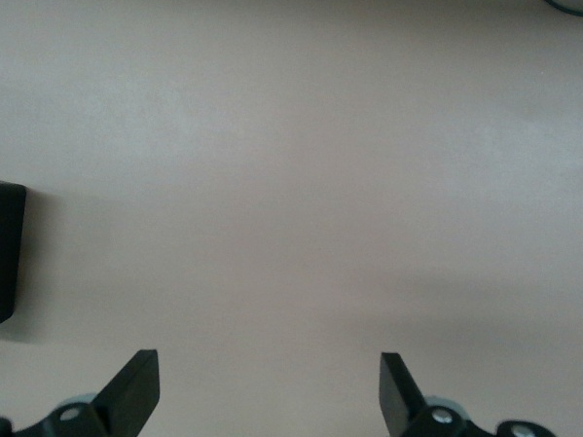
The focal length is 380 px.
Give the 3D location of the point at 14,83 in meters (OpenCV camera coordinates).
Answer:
(-0.429, -0.210, 0.590)

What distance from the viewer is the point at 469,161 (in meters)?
0.58

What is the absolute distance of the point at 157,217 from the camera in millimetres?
601

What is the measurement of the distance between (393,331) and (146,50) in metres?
0.59

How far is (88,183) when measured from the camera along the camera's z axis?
23.61 inches

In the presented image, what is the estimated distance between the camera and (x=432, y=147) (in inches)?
22.77

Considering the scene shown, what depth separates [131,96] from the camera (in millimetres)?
586

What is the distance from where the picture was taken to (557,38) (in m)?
0.56

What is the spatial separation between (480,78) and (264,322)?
508mm

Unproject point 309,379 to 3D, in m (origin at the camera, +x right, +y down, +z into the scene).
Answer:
(0.031, 0.266, 0.617)

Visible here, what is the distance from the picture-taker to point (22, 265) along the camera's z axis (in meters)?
0.61

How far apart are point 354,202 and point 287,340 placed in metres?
0.25

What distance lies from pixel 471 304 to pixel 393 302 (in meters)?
0.13

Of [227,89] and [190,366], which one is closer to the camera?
[227,89]

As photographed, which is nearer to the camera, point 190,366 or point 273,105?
point 273,105

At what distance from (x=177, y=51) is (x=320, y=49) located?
21.8cm

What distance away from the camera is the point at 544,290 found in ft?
1.94

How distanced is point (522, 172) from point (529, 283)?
0.18m

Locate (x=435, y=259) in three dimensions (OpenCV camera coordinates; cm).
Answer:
(23.0, 6.5, 59.3)

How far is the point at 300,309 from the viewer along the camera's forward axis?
0.61 m
